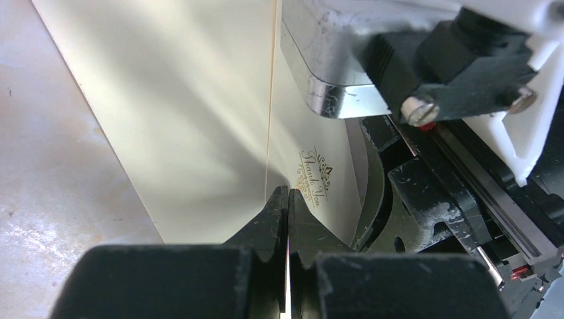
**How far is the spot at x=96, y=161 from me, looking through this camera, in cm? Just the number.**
11.0

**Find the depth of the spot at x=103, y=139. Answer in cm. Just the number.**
10.9

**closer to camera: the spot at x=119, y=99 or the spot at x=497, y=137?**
spot at x=497, y=137

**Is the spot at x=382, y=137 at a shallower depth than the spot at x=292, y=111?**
Yes.

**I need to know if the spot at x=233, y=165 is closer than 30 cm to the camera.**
Yes.

